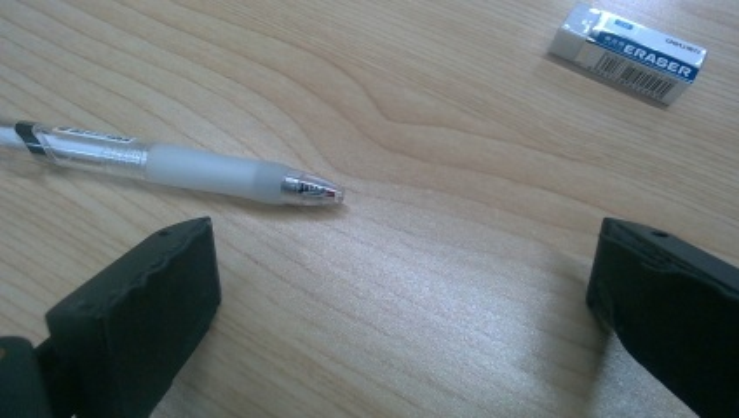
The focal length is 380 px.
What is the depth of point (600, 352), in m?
0.09
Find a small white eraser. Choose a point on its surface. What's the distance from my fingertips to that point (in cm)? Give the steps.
Where the fingertips would meet: at (398, 230), depth ≈ 11.2 cm
Small white eraser: at (630, 53), depth ≈ 12.0 cm
Ahead = object depth − fingertip depth = 12.0 − 11.2 = 0.8 cm
Right of the fingertips ≈ 7.4 cm
Down from the fingertips ≈ -5.6 cm
Distance = √(ahead² + right² + down²) = √(0.8² + 7.4² + (-5.6)²) = 9.3 cm
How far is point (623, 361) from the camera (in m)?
0.09
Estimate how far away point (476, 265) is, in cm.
10.0
